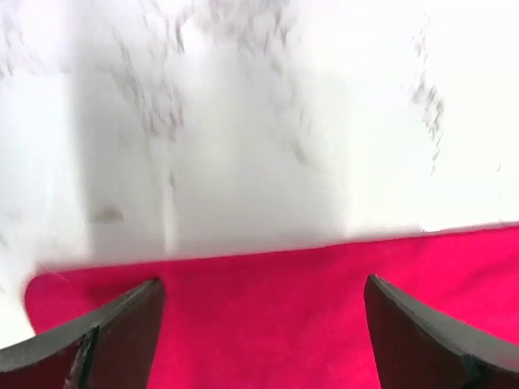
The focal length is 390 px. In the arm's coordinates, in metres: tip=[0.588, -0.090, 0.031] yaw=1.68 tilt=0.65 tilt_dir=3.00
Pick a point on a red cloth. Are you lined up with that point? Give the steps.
Red cloth: pixel (263, 385)
Going straight down, the gripper lands at: (257, 278)
Offset right in the picture ≈ 0.002 m
Offset up in the picture ≈ -0.053 m
Picture right, in the arm's axes = (cos(yaw), sin(yaw)) = (cos(1.68), sin(1.68)) = (-0.109, 0.994)
Picture up, in the arm's axes = (-sin(yaw), cos(yaw)) = (-0.994, -0.109)
Move = offset right * picture right + offset up * picture up = 0.002 * (-0.109, 0.994) + (-0.053) * (-0.994, -0.109) = (0.052, 0.008) m
New position = tip + move = (0.588, -0.090) + (0.052, 0.008) = (0.640, -0.082) m
Distance to move = sqrt(0.052^2 + 0.008^2) = 0.053 m
Lined up (within 0.02 m)? 0.053 >= 0.02, so no
